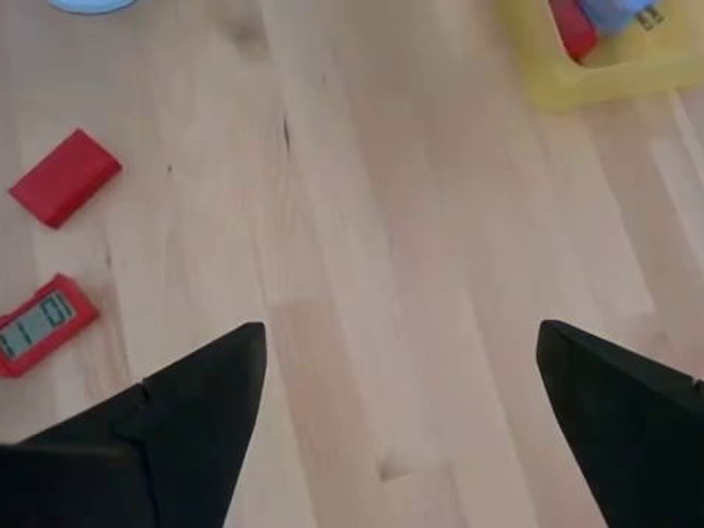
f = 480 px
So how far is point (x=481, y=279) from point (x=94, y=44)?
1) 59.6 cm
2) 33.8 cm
2
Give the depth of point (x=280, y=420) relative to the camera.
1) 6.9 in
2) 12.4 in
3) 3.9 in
2
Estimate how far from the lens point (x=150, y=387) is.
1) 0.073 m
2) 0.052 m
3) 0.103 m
1
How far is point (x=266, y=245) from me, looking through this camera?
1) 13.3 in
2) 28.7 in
1
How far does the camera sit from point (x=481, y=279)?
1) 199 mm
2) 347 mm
2
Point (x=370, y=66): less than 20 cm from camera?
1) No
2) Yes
1
